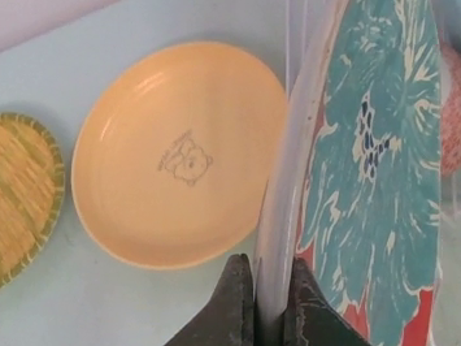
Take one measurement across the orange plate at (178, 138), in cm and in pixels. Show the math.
Physical size ≈ 19.7 cm
Opposite edges: (142, 265), (208, 42)
Size in the image = √((208 − 142)² + (265 − 42)²) = 233 px
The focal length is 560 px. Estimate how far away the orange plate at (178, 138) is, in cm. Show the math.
Distance from the camera = focal length × physical size ÷ size in the image = 560 × 19.7 ÷ 233 = 47.3 cm
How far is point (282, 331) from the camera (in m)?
0.10
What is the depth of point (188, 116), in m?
0.49
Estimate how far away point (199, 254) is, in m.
0.43
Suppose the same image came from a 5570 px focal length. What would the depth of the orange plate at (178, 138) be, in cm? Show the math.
Distance from the camera = focal length × physical size ÷ size in the image = 5570 × 19.7 ÷ 233 = 470.9 cm
